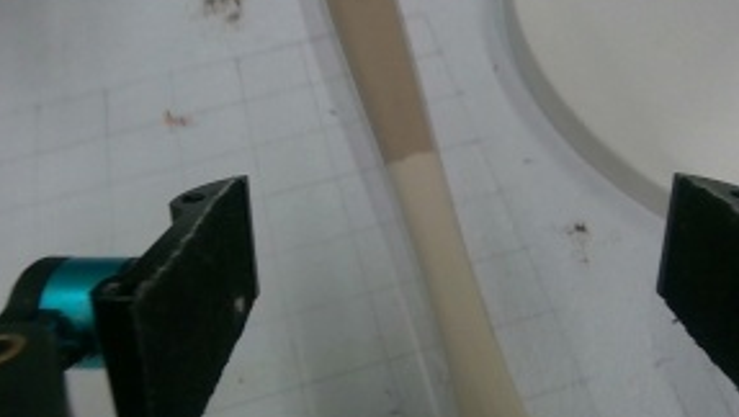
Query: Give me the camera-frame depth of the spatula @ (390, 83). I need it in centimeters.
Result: approx. 17.7 cm
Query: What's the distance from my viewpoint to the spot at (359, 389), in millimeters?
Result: approx. 150 mm
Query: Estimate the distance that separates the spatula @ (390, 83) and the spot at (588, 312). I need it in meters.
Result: approx. 0.091 m
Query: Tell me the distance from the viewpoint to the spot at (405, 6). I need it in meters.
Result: approx. 0.209 m
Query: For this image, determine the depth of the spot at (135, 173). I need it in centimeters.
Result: approx. 18.5 cm
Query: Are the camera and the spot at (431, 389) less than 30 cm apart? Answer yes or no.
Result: yes
